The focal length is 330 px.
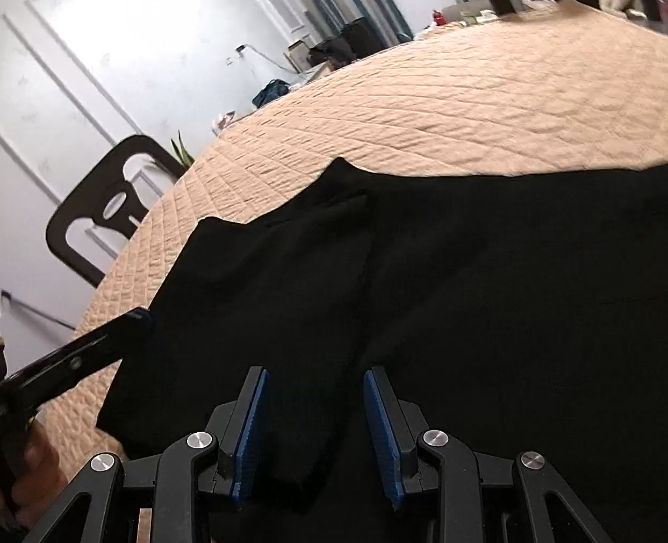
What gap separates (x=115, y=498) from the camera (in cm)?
4.9

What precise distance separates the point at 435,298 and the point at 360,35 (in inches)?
162.64

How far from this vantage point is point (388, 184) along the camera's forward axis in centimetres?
18.8

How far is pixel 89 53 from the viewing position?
119.0 centimetres

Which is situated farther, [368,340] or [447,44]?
[447,44]

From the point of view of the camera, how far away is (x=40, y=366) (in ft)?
0.332

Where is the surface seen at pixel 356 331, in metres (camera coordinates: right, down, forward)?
(0.010, 0.026, 0.144)

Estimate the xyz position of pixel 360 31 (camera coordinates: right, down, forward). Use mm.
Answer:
(361, -2817, 3132)

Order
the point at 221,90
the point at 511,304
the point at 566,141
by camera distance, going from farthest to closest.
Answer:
the point at 221,90 > the point at 566,141 > the point at 511,304

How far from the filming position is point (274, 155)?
1.243 ft

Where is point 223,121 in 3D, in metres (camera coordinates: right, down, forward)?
(-0.651, -0.923, 1.787)

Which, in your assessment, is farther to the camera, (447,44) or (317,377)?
(447,44)

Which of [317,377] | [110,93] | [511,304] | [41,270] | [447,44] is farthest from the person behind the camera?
[110,93]

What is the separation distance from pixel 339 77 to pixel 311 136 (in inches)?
10.08

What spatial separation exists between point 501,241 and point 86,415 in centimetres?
35.4

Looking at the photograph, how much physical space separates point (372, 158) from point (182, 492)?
0.819ft

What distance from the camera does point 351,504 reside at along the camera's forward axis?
0.328 feet

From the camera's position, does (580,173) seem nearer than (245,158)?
Yes

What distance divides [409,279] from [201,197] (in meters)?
0.380

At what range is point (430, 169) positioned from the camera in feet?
0.677

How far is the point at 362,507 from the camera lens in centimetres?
9.8

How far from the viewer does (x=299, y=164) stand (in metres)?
0.320

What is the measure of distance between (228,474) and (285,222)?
0.594 feet
